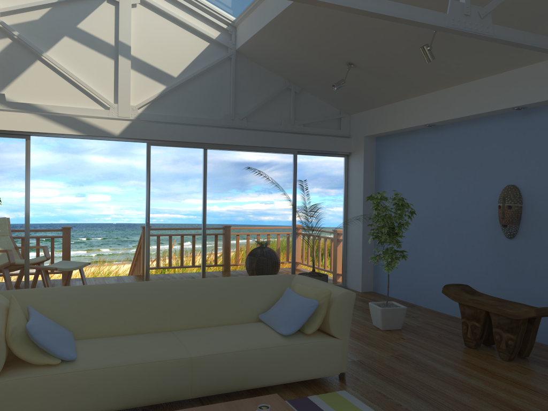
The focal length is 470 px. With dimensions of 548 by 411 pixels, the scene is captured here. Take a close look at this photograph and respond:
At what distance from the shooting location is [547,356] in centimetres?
402

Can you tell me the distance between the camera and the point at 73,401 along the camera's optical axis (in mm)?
2606

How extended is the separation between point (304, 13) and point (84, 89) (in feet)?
8.82

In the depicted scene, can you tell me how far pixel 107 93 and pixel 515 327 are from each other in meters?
4.91

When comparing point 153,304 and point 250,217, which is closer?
point 153,304

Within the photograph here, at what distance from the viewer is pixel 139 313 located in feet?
11.1

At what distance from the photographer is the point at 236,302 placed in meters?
3.69

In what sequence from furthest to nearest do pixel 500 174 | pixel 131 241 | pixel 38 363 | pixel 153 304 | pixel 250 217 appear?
pixel 131 241, pixel 250 217, pixel 500 174, pixel 153 304, pixel 38 363

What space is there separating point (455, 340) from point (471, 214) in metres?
1.43

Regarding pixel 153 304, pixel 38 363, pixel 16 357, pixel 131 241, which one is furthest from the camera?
pixel 131 241

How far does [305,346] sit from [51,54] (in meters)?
4.41

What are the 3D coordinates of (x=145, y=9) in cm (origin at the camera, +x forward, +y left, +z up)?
(581, 158, 240)

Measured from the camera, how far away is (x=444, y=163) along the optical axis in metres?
5.53

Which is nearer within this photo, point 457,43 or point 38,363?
point 38,363

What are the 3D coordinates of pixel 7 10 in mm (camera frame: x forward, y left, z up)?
(5159, 2900, 2115)

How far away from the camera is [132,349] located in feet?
9.59

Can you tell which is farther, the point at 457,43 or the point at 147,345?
the point at 457,43

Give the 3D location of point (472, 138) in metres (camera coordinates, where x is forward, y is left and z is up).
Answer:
(5.16, -2.16, 0.72)

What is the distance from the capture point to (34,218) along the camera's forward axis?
11163 millimetres

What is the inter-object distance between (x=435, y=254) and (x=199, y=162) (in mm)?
3122

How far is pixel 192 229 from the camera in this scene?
19.9 ft

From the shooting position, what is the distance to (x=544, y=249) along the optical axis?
4381mm

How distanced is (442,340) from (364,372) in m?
1.23
